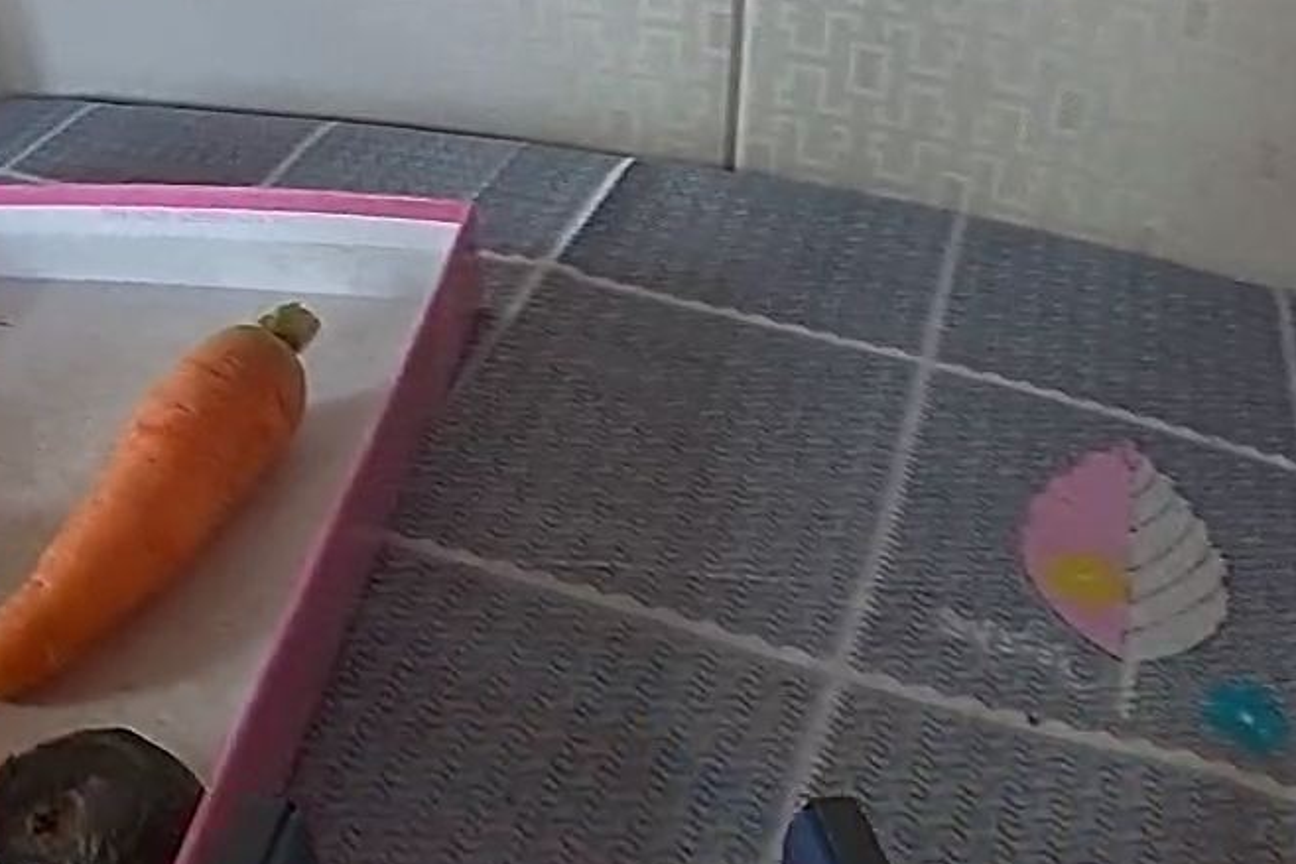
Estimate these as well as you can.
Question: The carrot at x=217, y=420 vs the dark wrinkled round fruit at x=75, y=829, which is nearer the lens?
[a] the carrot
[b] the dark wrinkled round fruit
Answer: b

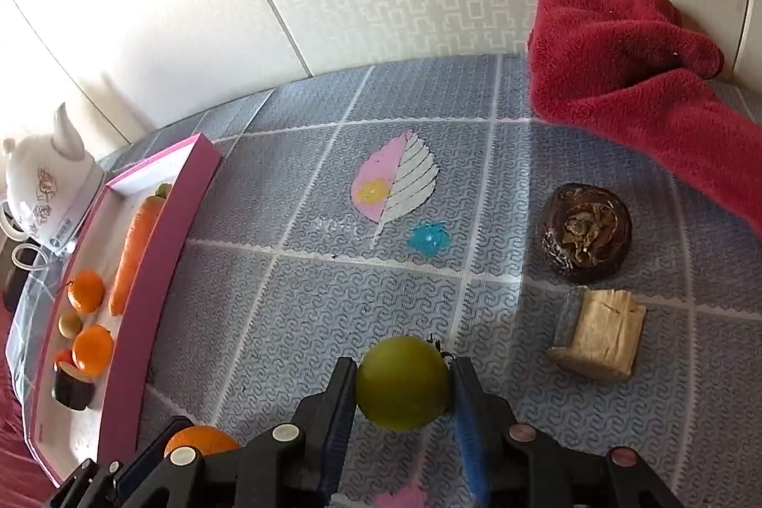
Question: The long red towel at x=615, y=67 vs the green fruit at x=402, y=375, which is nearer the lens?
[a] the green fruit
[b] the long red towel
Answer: a

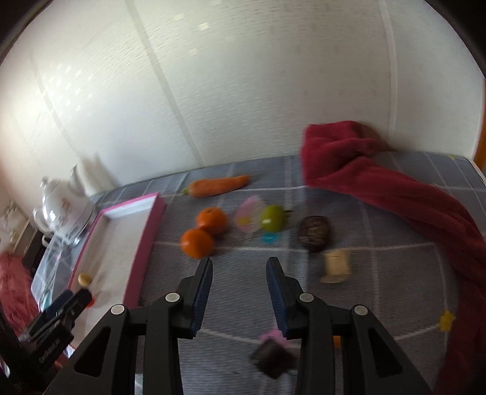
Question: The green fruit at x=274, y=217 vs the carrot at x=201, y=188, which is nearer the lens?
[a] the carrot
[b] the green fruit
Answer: b

